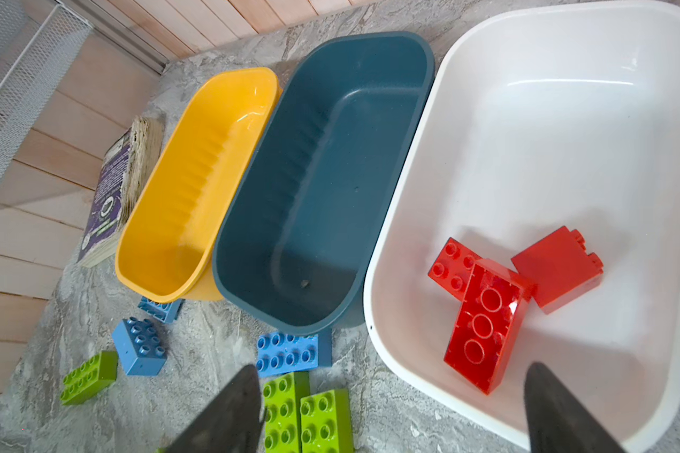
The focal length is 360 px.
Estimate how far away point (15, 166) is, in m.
0.588
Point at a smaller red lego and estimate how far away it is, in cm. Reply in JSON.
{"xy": [556, 261], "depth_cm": 21.3}
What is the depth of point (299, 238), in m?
0.357
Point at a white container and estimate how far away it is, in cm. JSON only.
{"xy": [567, 130], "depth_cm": 27.3}
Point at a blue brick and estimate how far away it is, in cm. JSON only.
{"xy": [289, 353], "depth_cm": 28.8}
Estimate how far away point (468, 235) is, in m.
0.277
